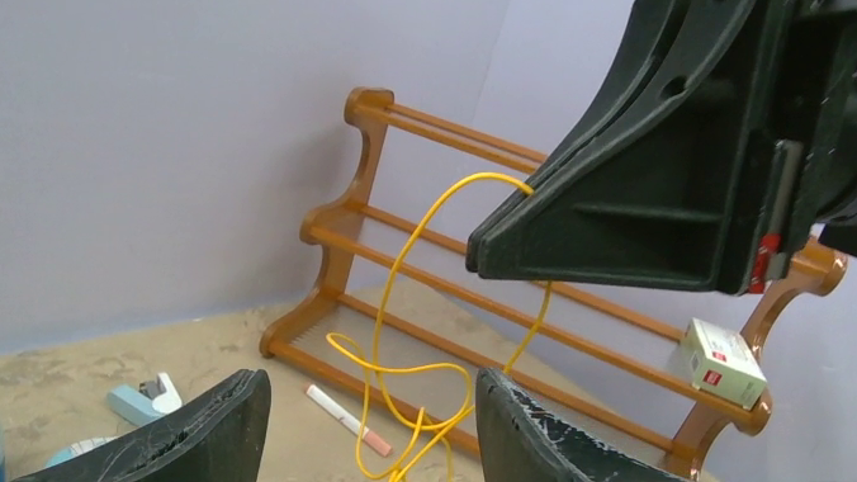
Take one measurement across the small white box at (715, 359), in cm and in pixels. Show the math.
Real size: about 9.2 cm
Edge pixels: (680, 345), (766, 380)
Size in the image = sqrt((766 - 680)^2 + (380 - 345)^2) = 93 px
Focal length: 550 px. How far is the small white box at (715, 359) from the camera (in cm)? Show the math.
Depth = focal length * real size / size in the image = 550 * 9.2 / 93 = 54.4 cm
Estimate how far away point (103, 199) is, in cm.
53.1
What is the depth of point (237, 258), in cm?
68.1
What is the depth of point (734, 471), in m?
0.69
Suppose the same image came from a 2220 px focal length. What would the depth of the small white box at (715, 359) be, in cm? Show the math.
Depth = focal length * real size / size in the image = 2220 * 9.2 / 93 = 219.6 cm
